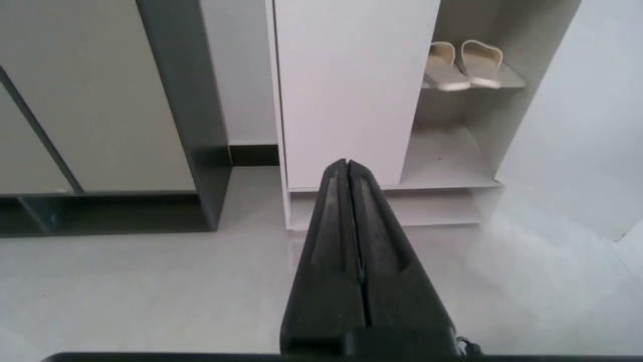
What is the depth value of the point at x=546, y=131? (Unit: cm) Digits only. 60.9
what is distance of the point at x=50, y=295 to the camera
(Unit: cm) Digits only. 66.7
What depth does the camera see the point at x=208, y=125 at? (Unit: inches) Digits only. 29.3
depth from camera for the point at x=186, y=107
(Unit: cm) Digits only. 61.5
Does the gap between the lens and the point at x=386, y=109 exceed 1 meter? Nope.
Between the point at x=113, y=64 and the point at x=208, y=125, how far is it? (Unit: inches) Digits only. 9.9
